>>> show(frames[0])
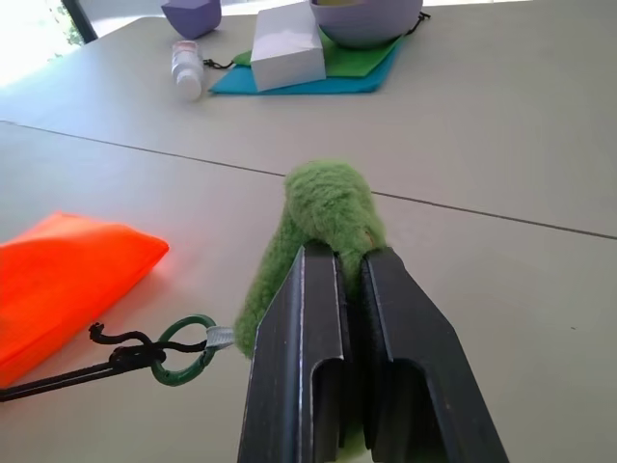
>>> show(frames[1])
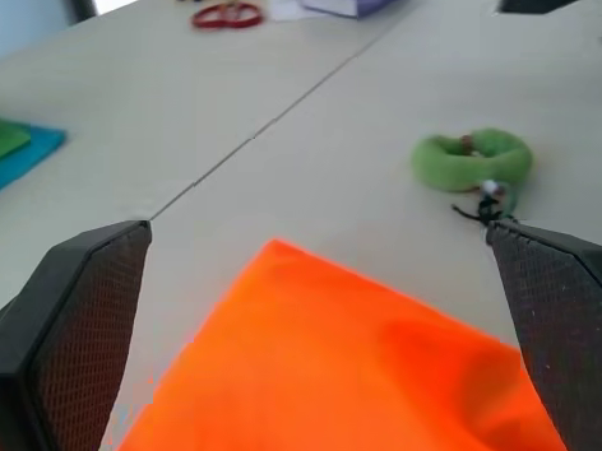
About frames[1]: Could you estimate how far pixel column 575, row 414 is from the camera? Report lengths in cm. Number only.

7.9

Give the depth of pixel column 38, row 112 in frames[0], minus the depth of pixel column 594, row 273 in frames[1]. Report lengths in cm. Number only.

48.7

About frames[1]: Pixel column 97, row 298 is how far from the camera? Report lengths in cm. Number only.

7.4

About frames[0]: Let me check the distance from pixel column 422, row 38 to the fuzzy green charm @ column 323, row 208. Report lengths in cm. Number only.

44.6

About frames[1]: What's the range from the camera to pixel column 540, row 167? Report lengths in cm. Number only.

32.7

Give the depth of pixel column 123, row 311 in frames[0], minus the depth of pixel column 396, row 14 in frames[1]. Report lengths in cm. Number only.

-34.5

